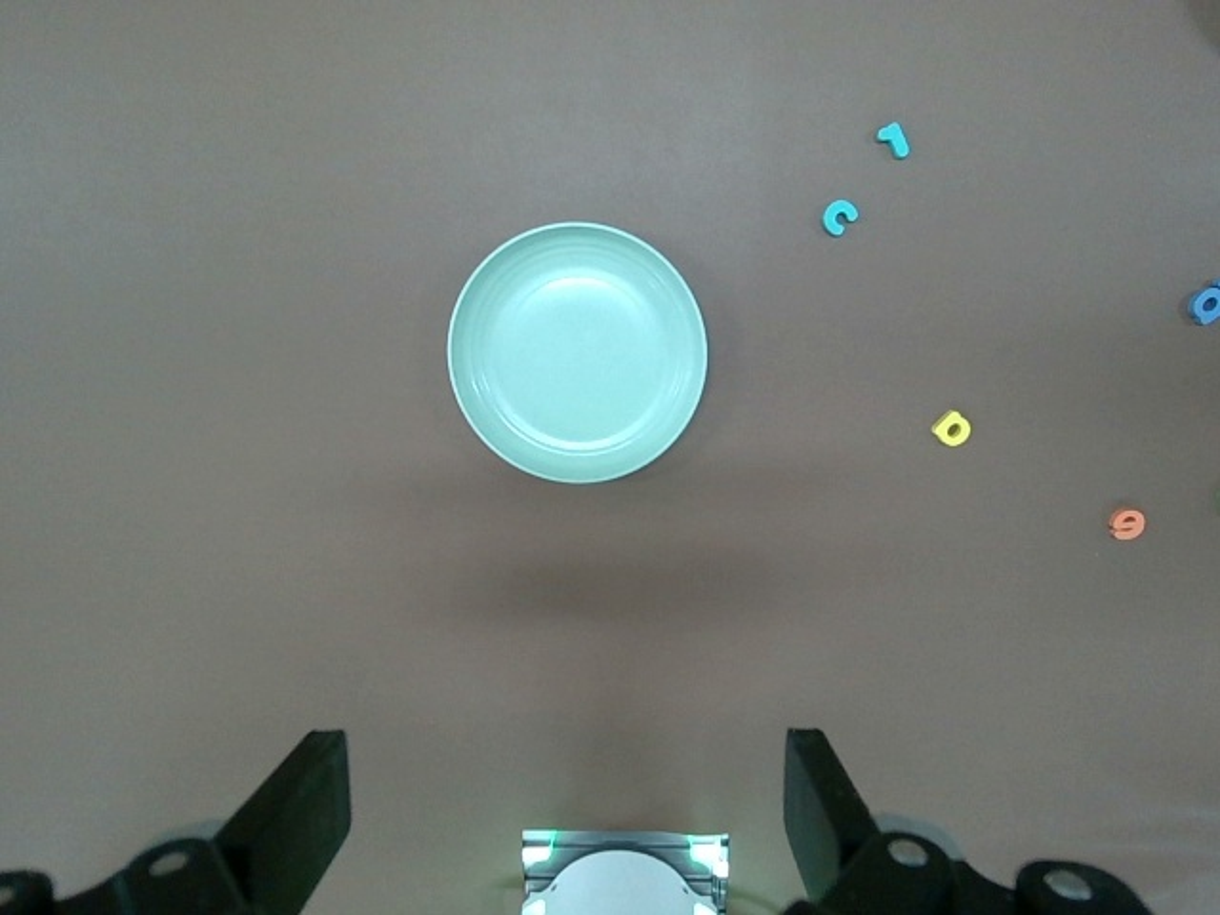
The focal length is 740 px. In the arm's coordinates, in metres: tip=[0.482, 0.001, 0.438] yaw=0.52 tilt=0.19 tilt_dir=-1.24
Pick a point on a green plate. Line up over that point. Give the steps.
Green plate: pixel (578, 342)
Going straight down, the gripper lands at: (621, 397)
Gap right in the picture: about -0.033 m
Gap up in the picture: about 0.043 m
Picture right, in the arm's axes = (cos(yaw), sin(yaw)) = (cos(0.52), sin(0.52)) = (0.868, 0.497)
Picture up, in the arm's axes = (-sin(yaw), cos(yaw)) = (-0.497, 0.868)
Move = gap right * picture right + gap up * picture up = -0.033 * (0.868, 0.497) + 0.043 * (-0.497, 0.868) = (-0.050, 0.021) m
Goal = tip + move = (0.482, 0.001) + (-0.050, 0.021) = (0.432, 0.022) m
Distance to move = sqrt((-0.050)^2 + 0.021^2) = 0.054 m
Lined up to begin with (within 0.02 m)? 0.054 >= 0.02, so no
